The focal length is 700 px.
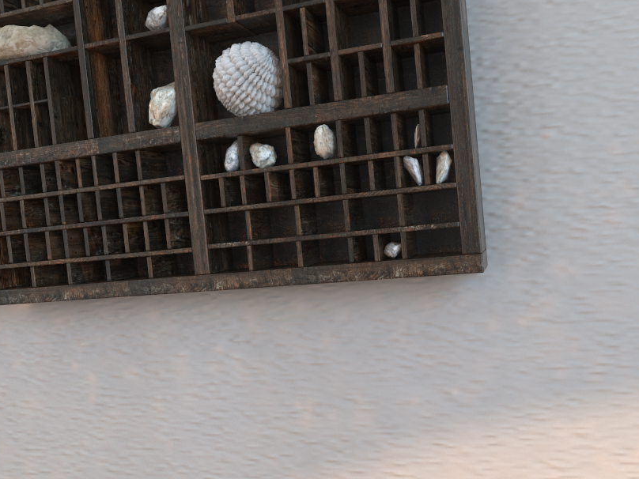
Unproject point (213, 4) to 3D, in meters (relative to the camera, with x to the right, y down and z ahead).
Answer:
(-0.10, -0.21, 0.64)

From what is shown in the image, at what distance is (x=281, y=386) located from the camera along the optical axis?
0.64 metres

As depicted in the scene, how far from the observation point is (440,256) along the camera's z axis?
0.54 m

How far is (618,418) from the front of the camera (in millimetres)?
560

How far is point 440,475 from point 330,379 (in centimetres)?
12

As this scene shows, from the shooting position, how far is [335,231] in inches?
24.3

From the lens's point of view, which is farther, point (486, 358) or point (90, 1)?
point (90, 1)

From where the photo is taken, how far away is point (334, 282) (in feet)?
1.86

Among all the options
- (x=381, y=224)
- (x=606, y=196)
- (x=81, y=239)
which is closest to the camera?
(x=606, y=196)

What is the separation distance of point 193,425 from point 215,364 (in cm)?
6

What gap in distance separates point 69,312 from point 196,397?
16 centimetres

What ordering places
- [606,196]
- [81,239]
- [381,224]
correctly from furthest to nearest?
[81,239] > [381,224] > [606,196]

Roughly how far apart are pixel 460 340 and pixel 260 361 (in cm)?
18

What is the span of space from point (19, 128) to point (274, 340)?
31 centimetres

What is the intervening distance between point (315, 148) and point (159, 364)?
0.89 feet

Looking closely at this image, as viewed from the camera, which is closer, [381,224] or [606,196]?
[606,196]

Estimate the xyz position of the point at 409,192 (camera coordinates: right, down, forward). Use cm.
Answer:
(7, -4, 55)

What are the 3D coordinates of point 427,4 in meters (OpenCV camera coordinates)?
(0.09, -0.19, 0.59)

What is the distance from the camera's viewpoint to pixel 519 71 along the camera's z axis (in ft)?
1.91

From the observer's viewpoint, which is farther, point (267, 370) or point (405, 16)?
point (267, 370)

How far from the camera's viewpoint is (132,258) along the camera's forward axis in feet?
2.19

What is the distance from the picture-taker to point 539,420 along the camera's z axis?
0.58 metres

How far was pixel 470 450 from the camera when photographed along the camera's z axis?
1.94 feet
